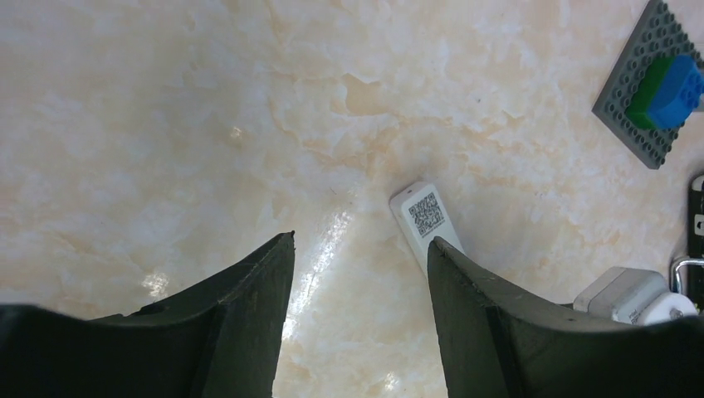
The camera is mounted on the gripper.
- The QR label at (426, 211), left of the hand or right of it? Reply in plain English.
- Horizontally, the QR label at (426, 211) is offset from the gripper to the right.
- Robot, how far forward along the gripper's pointing direction is the QR label at (426, 211) from your fingertips? Reply in plain English.
- The remaining forward travel before the fingers are even with the QR label at (426, 211) is 9.9cm.
